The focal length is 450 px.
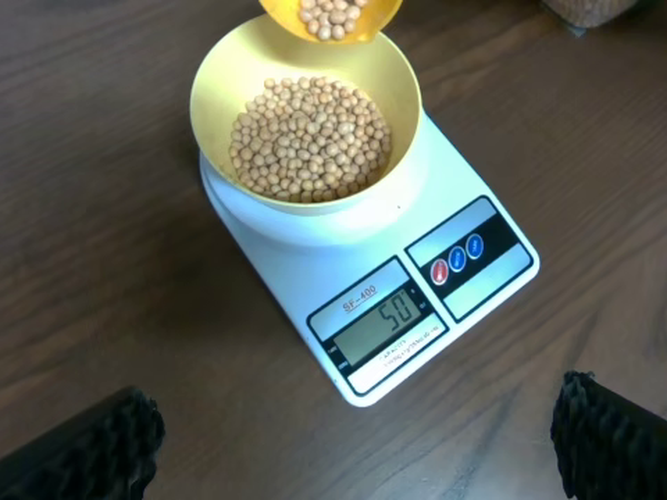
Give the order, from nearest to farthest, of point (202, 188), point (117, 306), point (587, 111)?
1. point (117, 306)
2. point (202, 188)
3. point (587, 111)

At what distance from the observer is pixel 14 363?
10.58 inches

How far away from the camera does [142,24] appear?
350 millimetres

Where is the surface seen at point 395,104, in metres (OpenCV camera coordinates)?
(0.036, -0.083, 0.258)

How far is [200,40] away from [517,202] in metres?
0.264

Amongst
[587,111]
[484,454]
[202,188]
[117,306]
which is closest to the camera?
[484,454]

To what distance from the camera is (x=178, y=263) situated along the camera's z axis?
29.0 cm

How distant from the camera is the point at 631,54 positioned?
0.357 metres

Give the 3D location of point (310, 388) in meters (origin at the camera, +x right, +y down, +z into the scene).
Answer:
(-0.013, 0.082, 0.267)

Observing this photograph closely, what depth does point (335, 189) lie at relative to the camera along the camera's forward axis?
0.257m

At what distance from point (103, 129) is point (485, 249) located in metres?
0.271

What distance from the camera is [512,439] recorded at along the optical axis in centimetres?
26.0

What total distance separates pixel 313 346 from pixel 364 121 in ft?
0.445

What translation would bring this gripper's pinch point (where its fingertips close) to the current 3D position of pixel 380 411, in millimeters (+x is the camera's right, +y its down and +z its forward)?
(23, 61, 169)

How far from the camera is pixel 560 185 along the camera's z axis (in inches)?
12.41

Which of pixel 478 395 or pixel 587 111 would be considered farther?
pixel 587 111

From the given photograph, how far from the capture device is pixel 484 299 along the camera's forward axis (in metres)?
0.274

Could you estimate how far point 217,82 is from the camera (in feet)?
0.815

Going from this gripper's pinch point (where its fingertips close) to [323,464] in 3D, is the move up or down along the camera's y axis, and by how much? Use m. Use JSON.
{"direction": "down", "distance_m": 0.087}

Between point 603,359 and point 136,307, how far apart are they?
0.293m

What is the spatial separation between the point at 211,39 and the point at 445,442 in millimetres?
327

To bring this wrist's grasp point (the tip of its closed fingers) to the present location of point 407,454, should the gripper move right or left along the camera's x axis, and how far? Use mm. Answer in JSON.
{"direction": "right", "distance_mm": 39}

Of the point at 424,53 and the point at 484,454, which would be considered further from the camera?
the point at 424,53

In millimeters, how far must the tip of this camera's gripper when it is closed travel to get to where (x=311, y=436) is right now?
180

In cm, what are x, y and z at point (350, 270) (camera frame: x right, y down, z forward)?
(1.1, 1.2, 26.9)

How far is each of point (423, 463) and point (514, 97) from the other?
0.880 feet
